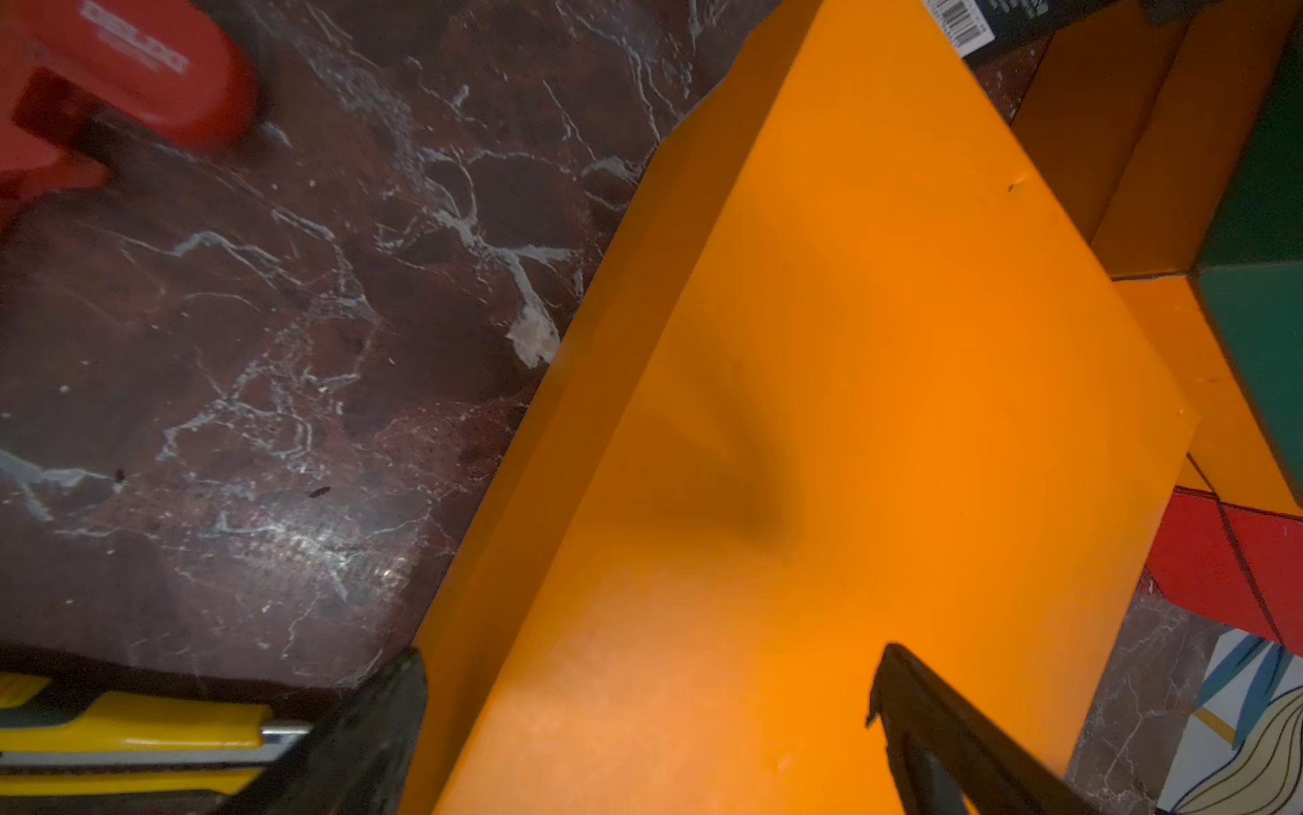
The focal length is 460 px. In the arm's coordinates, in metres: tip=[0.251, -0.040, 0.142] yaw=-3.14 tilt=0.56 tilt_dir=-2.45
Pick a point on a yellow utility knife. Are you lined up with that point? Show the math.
Yellow utility knife: pixel (134, 741)
Spot straight below the gripper: (632, 638)
Gap right in the picture ~ -0.133 m
Gap up in the picture ~ -0.060 m
Picture right, in the arm's axes = (cos(yaw), sin(yaw)) = (cos(-3.14), sin(-3.14)) = (-1.000, -0.002)
Picture up, in the arm's axes = (-sin(yaw), cos(yaw)) = (0.002, -1.000)
Move = gap right * picture right + gap up * picture up = -0.133 * (-1.000, -0.002) + (-0.060) * (0.002, -1.000) = (0.133, 0.060) m
New position = tip + move = (0.251, -0.040) + (0.133, 0.060) = (0.384, 0.020) m
Length of the move = sqrt(0.133**2 + 0.060**2) = 0.146 m
Lined up (within 0.02 m)? 0.146 >= 0.02, so no
